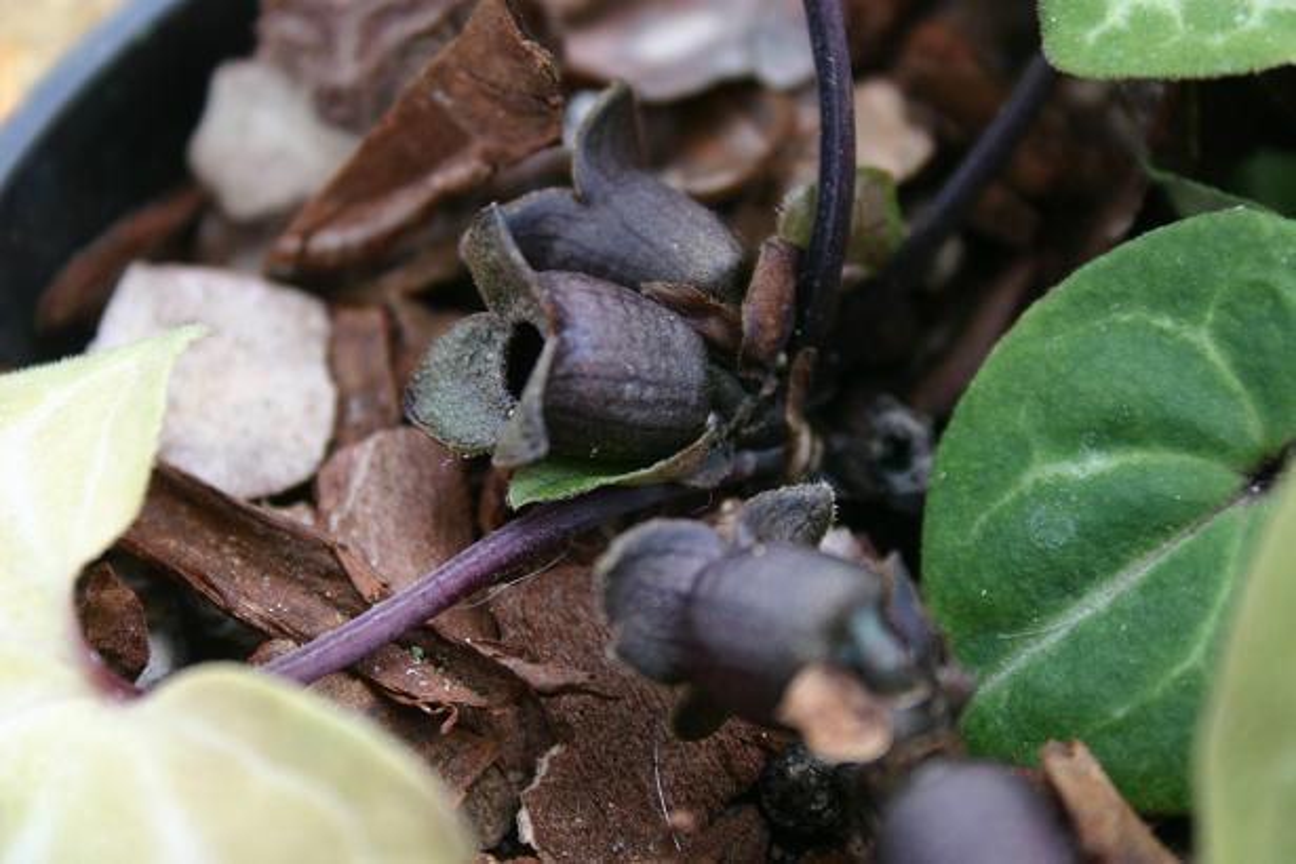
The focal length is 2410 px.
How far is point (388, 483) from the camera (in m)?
0.17
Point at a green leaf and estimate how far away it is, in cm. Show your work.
Position in the image: (607, 473)
Edge pixels: (508, 489), (721, 456)
Apparent size = √((721 - 508)² + (489 - 456)²) = 216 px
Physical size ≈ 1.4 cm
Distance from the camera = focal length × physical size / apparent size = 2410 × 1.4 / 216 = 15.6 cm
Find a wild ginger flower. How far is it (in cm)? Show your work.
Position in the image: (559, 367)
Edge pixels: (437, 342), (711, 397)
Apparent size = √((711 - 437)² + (397 - 342)²) = 279 px
Physical size ≈ 1.8 cm
Distance from the camera = focal length × physical size / apparent size = 2410 × 1.8 / 279 = 15.5 cm
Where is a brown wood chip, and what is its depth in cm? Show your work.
Position in the image: (296, 588)
Edge pixels: (144, 504), (511, 702)
Apparent size = √((511 - 144)² + (702 - 504)²) = 417 px
Physical size ≈ 2.7 cm
Distance from the camera = focal length × physical size / apparent size = 2410 × 2.7 / 417 = 15.6 cm
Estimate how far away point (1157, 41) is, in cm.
15.2
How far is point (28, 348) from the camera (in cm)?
18.6
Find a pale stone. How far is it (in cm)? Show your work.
Position in the image: (234, 374)
Edge pixels: (156, 266), (308, 477)
Apparent size = √((308 - 156)² + (477 - 266)²) = 260 px
Physical size ≈ 2.0 cm
Distance from the camera = focal length × physical size / apparent size = 2410 × 2.0 / 260 = 18.5 cm
